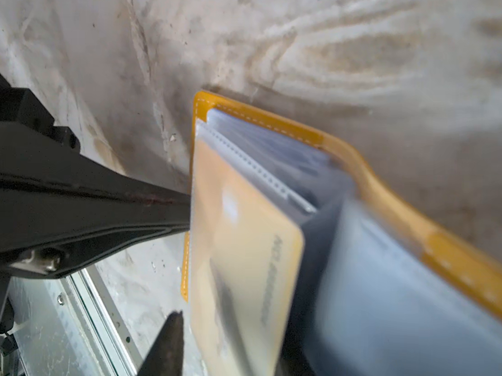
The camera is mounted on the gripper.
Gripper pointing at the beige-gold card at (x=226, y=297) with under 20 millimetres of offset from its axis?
Yes
